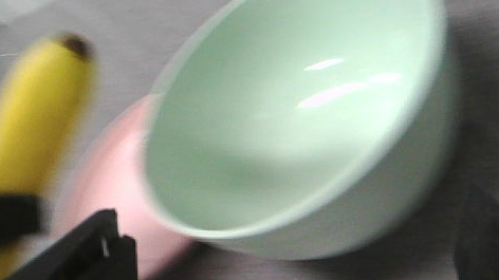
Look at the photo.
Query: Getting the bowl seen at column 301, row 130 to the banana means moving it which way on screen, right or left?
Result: left
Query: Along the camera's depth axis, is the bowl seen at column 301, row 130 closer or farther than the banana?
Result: farther
